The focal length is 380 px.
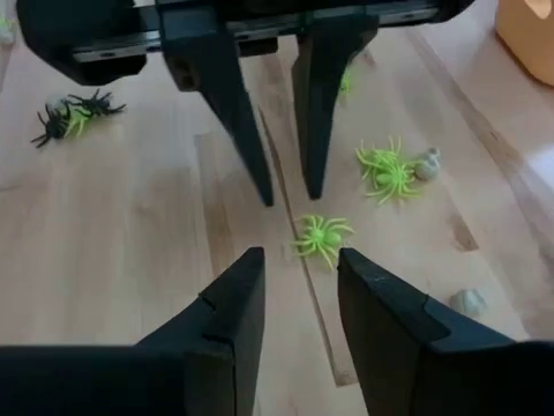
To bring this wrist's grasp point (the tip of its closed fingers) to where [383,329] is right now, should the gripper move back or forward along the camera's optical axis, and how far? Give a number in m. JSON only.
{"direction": "back", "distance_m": 0.034}

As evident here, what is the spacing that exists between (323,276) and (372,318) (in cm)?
10.2

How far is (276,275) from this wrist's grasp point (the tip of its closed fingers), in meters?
0.075

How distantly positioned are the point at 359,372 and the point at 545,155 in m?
0.194

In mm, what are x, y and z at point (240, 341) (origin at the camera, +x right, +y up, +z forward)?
(-6, -22, 62)

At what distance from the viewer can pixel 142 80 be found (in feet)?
0.856

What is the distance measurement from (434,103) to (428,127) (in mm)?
22

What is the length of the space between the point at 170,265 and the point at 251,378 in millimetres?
121

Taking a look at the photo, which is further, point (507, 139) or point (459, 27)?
point (459, 27)

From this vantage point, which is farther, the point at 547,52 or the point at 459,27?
the point at 459,27

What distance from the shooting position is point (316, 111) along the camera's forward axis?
0.540 ft

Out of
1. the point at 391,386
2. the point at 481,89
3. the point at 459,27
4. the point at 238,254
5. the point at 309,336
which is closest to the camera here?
the point at 391,386

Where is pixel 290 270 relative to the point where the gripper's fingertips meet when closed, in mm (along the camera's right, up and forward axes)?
(-3, -13, 74)

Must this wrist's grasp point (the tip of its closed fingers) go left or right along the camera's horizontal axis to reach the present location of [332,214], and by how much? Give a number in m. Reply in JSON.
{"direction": "right", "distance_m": 0.020}

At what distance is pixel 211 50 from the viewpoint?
0.478ft

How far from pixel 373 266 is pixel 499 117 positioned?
189mm

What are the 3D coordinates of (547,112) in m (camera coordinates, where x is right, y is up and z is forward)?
(0.166, 0.059, 0.229)

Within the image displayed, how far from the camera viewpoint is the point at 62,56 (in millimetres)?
148

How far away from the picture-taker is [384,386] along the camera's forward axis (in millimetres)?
76

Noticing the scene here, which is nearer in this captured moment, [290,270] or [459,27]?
[290,270]

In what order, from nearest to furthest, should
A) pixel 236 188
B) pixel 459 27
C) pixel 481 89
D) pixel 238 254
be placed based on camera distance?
pixel 238 254 < pixel 236 188 < pixel 481 89 < pixel 459 27

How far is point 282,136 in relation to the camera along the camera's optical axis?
228mm

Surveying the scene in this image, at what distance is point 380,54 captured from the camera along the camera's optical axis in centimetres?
26.3

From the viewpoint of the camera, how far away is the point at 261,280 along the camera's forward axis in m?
0.087

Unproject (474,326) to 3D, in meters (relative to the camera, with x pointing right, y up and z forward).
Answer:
(0.034, -0.021, 0.065)

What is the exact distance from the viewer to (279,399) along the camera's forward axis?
155 mm

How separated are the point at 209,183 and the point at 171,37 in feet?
0.289
